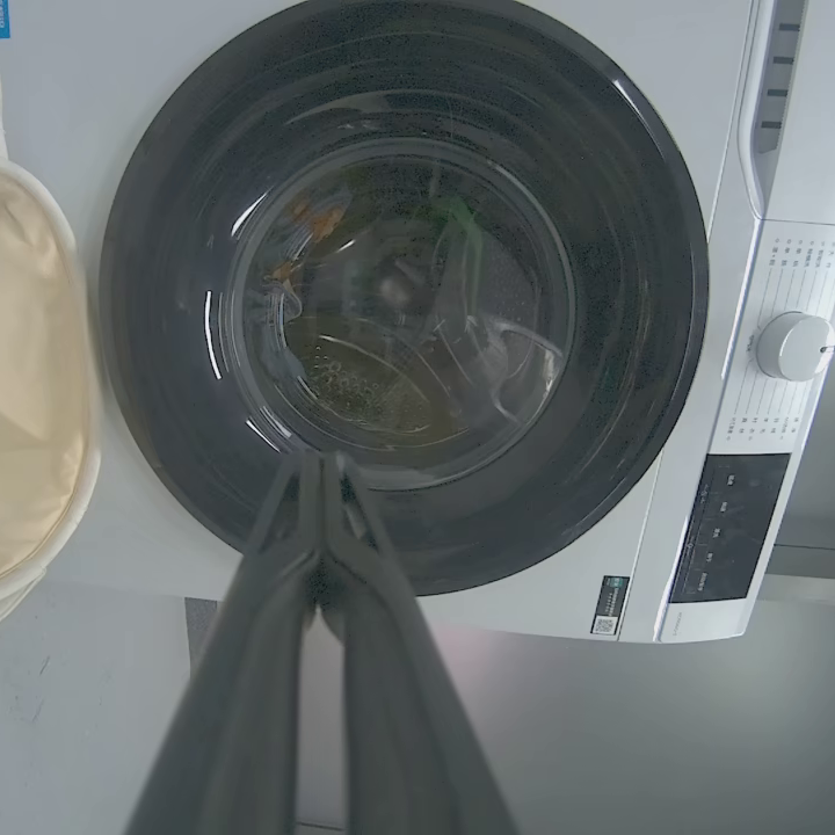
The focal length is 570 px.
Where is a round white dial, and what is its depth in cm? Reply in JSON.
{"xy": [793, 347], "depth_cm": 45.4}
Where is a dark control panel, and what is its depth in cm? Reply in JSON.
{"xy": [726, 528], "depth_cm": 52.2}
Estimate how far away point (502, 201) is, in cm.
46.9
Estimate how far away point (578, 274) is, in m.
0.458
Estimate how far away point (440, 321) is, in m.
0.511
